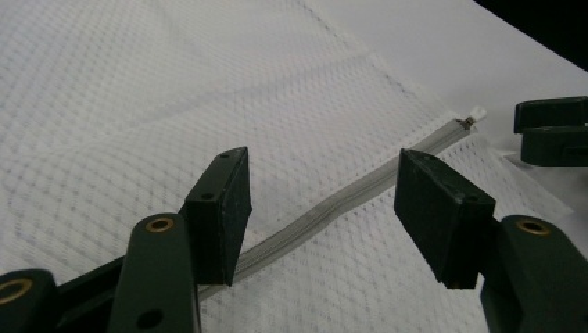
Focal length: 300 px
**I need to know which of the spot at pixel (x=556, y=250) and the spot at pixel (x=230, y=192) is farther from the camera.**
spot at pixel (x=230, y=192)

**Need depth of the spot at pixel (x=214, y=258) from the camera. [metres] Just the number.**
0.078

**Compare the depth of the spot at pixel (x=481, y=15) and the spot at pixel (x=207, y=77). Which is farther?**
spot at pixel (x=481, y=15)

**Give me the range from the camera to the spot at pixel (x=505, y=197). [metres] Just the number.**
0.204

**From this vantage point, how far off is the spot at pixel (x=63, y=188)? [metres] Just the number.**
0.148

